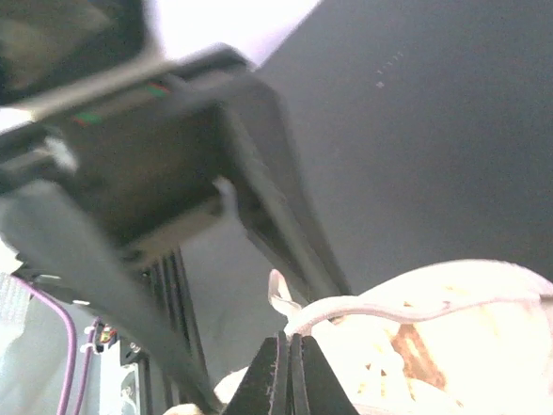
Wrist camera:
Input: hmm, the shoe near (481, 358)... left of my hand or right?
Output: right
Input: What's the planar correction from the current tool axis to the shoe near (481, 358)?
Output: 92 mm to the right / 60 mm down
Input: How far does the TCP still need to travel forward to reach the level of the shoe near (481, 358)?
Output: ~59 mm
